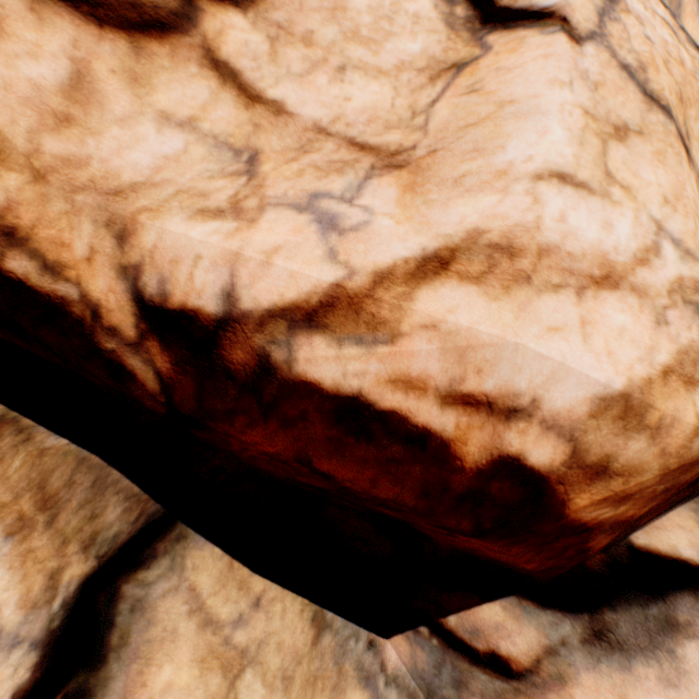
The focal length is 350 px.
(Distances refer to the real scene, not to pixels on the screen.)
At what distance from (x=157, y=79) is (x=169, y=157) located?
2.30 feet

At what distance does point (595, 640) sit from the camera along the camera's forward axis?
3037 mm

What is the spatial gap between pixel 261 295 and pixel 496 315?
1573mm

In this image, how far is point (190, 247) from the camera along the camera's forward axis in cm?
250

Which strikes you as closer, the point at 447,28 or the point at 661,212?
the point at 661,212

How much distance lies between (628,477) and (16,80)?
520cm

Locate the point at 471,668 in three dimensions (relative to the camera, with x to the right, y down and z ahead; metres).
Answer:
(1.23, 3.23, 3.53)

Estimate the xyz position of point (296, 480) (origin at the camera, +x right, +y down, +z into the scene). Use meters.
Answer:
(-0.57, 1.40, 3.75)

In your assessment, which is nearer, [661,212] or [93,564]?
[661,212]

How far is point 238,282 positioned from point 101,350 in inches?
53.0

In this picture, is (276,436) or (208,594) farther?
(208,594)

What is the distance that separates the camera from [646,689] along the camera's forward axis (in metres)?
2.86

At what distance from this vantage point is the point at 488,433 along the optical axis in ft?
7.68

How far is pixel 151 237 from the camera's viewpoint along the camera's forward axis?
2.55m

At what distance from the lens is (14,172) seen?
8.44 feet

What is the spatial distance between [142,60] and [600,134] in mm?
3973

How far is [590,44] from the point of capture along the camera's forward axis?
357 cm

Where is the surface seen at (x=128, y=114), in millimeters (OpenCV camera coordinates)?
(-1802, -1918, 2848)

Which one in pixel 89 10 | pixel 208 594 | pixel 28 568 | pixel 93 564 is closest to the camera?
pixel 89 10

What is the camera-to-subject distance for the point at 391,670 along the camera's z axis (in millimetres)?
3967

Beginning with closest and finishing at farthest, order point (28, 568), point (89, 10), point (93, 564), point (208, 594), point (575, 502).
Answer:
point (575, 502)
point (89, 10)
point (28, 568)
point (93, 564)
point (208, 594)

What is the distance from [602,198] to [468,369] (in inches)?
76.6

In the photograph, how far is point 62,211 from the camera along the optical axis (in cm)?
267
